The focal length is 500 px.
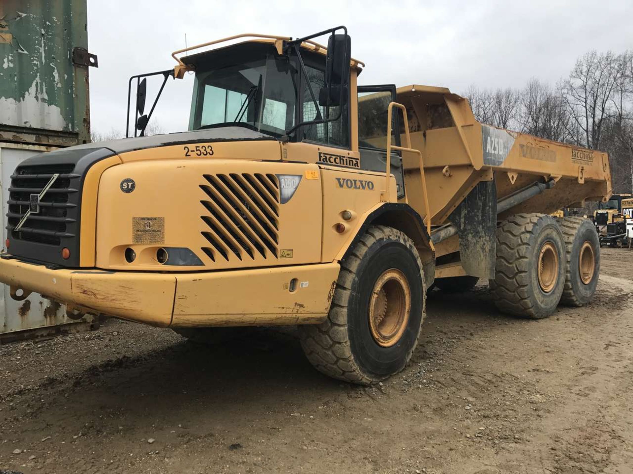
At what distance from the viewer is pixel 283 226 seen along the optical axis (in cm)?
338

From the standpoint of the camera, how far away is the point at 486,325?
6340 mm

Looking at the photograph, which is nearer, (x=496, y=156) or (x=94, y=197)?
(x=94, y=197)

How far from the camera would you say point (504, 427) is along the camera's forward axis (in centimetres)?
347

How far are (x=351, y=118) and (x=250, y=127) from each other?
92cm

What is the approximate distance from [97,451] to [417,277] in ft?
9.41

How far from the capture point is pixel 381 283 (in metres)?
4.12

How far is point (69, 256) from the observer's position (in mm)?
3031

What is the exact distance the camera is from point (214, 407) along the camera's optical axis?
3.68m

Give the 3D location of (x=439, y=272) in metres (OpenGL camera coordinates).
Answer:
(1.51, -0.44, -6.09)

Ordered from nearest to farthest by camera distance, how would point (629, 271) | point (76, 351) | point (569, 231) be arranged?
point (76, 351) < point (569, 231) < point (629, 271)

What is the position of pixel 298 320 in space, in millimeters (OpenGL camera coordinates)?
(-125, -588, -3520)

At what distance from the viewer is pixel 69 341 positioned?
5664 millimetres

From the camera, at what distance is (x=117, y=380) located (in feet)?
14.0

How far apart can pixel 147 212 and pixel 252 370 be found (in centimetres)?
209

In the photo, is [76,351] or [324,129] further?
[76,351]

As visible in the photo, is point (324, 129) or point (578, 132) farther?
point (578, 132)

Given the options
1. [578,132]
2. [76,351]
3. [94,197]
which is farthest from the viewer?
[578,132]

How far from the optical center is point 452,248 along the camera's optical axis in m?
6.32

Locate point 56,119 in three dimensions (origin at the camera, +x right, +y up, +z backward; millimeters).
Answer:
(-3067, 1387, -5879)

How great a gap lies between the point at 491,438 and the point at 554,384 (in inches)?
53.3

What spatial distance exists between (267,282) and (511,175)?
4.38 meters

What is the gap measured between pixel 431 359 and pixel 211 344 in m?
2.26
